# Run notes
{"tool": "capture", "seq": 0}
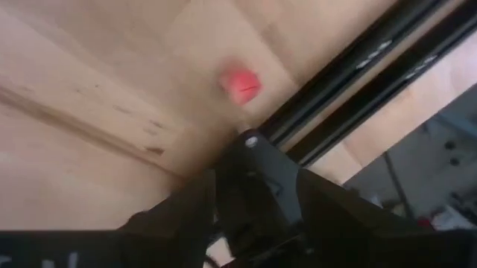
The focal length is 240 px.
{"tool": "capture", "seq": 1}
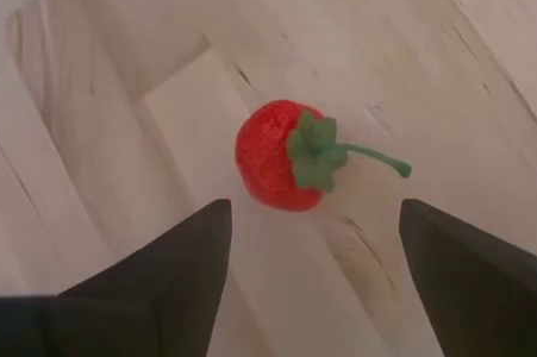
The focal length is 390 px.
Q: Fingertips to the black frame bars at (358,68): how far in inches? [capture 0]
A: Approx. 6.1 inches
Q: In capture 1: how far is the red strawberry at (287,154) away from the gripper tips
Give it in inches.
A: Approx. 0.9 inches
